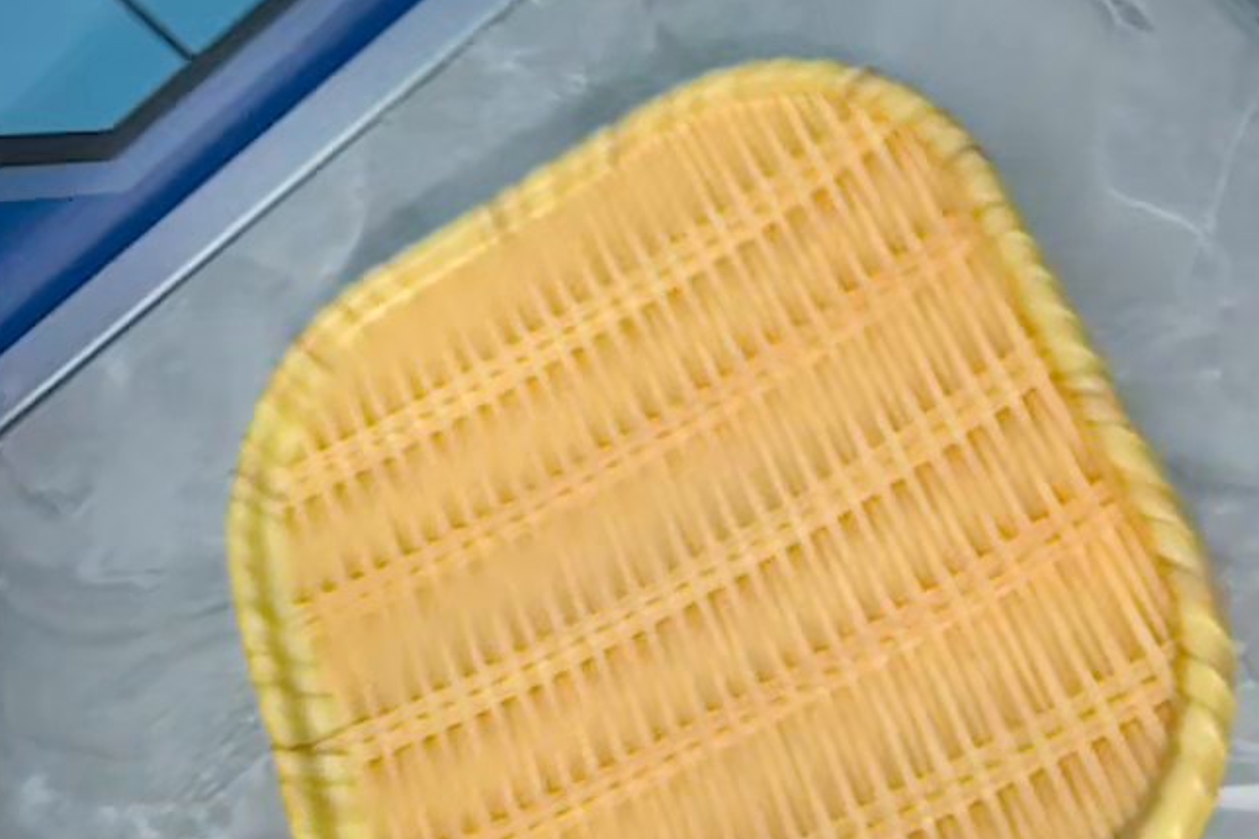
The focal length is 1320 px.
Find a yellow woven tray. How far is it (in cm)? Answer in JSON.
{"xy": [724, 599], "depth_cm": 30.3}
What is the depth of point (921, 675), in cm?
27.8
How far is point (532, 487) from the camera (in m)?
0.32
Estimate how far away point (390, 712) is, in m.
0.31
